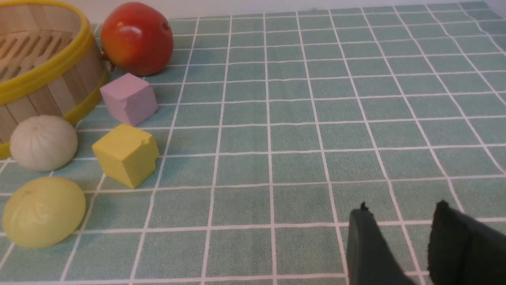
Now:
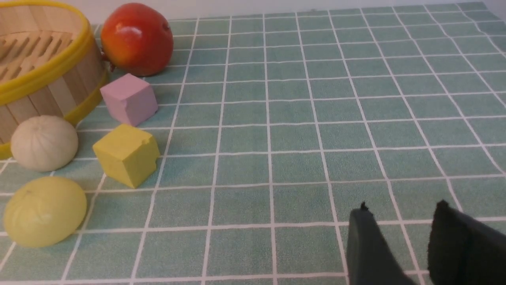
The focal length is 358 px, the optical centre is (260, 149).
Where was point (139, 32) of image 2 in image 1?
[139, 32]
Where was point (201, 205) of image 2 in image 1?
[201, 205]
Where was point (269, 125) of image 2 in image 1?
[270, 125]
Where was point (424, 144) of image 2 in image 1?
[425, 144]
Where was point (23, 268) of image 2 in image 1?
[22, 269]
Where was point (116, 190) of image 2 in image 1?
[115, 191]
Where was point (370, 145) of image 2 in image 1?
[371, 146]
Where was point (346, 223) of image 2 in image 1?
[346, 224]
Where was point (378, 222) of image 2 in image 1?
[379, 223]
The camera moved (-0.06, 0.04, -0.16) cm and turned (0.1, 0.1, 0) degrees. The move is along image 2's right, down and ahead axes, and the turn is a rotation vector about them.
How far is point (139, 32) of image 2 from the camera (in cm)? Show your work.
In image 1: (139, 32)
Lens distortion: small
Corrected for the turn = (139, 32) rotated by (-0.1, -0.1, 0) degrees = (138, 33)
Shift in x = 138 - 139 = -1 px, too small to triangulate
Depth by eye ≈ 37.1 cm
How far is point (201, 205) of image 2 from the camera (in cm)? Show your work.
In image 1: (201, 205)
Lens distortion: small
Corrected for the turn = (201, 205) rotated by (-0.1, -0.1, 0) degrees = (200, 206)
Shift in x = 200 - 201 = -1 px, too small to triangulate
Depth by eye ≈ 28.1 cm
